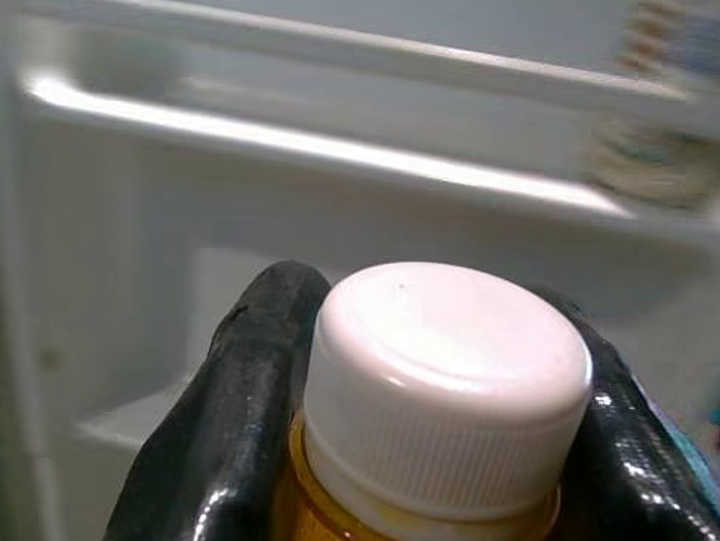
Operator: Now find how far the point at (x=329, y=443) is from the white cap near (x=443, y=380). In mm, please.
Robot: 14 mm
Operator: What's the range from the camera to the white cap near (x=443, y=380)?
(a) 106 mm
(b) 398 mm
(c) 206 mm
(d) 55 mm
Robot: (d)
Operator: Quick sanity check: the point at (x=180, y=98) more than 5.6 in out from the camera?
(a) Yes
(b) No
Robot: (a)
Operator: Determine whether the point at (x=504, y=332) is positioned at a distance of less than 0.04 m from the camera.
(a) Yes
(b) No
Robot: (b)
